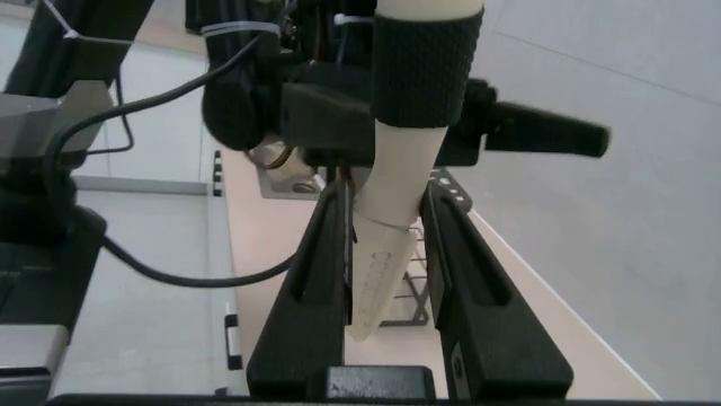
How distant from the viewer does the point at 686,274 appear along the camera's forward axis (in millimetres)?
508

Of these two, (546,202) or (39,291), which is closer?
(39,291)

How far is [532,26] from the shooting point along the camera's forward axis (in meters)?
0.759

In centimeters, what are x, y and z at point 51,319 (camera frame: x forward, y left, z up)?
(37.6, 32.2, -11.9)

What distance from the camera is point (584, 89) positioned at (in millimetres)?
651

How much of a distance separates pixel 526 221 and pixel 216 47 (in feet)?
2.190

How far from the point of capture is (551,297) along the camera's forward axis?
2.282 feet

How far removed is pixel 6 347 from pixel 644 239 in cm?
79.7

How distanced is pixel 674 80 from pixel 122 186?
2093 mm

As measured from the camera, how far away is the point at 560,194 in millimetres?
686

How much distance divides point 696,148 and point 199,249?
63.84 inches

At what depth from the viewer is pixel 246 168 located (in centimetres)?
80.6

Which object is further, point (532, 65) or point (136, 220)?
point (136, 220)

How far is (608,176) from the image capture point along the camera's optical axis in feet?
1.992

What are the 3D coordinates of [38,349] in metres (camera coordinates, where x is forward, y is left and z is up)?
(0.348, 0.310, -0.138)

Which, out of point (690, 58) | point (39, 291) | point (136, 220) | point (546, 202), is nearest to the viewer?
point (39, 291)

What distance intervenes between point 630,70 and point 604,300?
376mm

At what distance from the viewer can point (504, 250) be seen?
2.599ft

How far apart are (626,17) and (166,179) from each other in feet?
6.339

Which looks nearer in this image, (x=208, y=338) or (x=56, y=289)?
(x=56, y=289)

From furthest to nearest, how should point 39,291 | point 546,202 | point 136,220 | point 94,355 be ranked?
1. point 136,220
2. point 94,355
3. point 546,202
4. point 39,291

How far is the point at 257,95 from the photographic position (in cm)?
30.4

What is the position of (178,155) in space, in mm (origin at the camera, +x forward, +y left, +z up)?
(1782, 893, 243)
